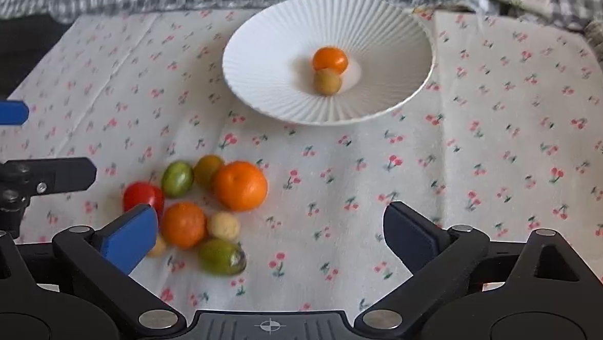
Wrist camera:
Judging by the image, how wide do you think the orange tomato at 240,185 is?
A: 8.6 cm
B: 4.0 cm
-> B: 4.0 cm
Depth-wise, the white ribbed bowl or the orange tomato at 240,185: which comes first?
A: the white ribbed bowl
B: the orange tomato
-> B: the orange tomato
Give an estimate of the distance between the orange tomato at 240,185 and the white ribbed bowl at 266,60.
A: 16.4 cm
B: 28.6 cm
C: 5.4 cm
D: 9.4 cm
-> A: 16.4 cm
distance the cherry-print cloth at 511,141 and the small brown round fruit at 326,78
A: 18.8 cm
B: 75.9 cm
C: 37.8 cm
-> A: 18.8 cm
